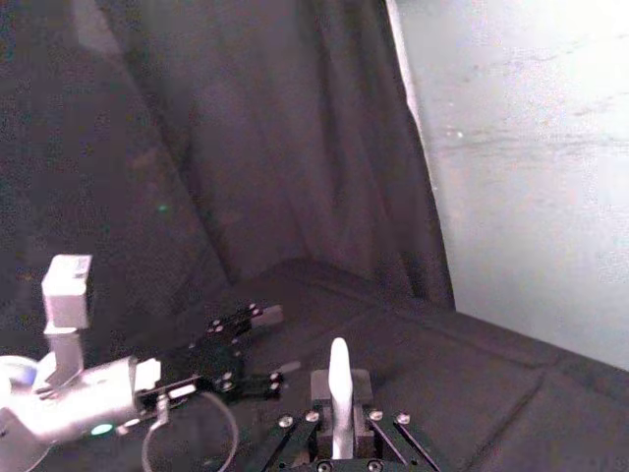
Prompt: distance camera the spot at pixel (304, 119)
Give it in metres.
Response: 0.807 m

Prompt: Report the depth value at the dark curtain seen at (246, 147). Give it in metres.
Response: 0.797 m

Prompt: Compared with the spot at pixel (138, 147), is the spot at pixel (392, 277) farther from the camera?
Response: Yep

